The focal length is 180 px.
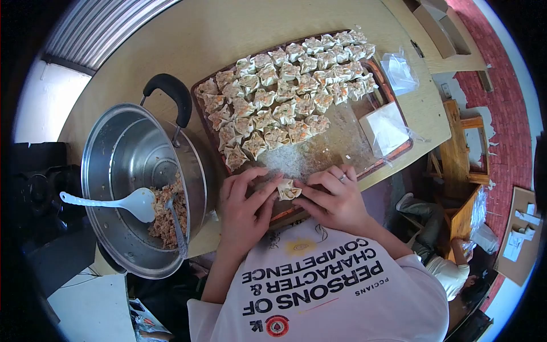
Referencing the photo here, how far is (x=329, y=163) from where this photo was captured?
296mm

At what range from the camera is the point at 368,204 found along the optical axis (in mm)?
1411

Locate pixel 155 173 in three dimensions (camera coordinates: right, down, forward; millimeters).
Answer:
(-269, -4, 304)

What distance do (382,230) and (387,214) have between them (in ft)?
4.870

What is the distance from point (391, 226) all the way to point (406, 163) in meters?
1.536

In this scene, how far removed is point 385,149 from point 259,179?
22.9cm

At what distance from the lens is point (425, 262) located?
2.571 ft

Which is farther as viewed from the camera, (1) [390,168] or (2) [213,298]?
(1) [390,168]

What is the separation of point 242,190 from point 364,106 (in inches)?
10.52

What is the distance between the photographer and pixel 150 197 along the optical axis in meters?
0.284

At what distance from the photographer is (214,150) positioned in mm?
294

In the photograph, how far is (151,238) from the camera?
27.1 centimetres

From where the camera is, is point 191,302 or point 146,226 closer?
point 191,302

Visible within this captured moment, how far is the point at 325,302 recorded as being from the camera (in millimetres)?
162

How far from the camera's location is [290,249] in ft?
0.828

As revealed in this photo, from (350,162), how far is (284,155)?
0.120m

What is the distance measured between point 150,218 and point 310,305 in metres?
0.330

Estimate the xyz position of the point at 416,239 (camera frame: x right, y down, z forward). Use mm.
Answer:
(1036, 494, 967)

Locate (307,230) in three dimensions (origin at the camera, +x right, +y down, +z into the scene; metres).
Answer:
(0.045, 0.095, 0.288)

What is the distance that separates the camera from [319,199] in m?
0.254
